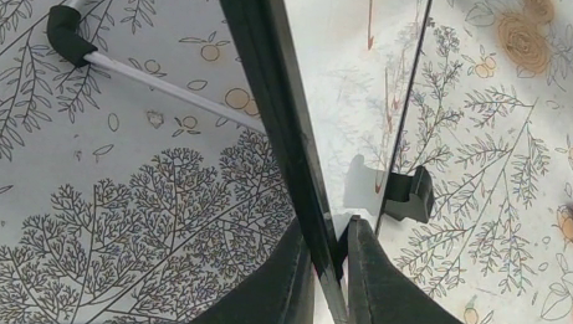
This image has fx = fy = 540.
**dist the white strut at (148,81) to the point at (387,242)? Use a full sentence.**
The actual distance between the white strut at (148,81) and the point at (387,242) is close to 0.124 metres.

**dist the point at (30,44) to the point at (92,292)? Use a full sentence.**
The actual distance between the point at (30,44) and the point at (92,292) is close to 0.099 metres.

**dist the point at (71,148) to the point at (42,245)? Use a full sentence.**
The actual distance between the point at (71,148) and the point at (42,245) is close to 0.037 metres.

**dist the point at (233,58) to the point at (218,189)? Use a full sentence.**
The actual distance between the point at (233,58) and the point at (218,189) is close to 0.063 metres.

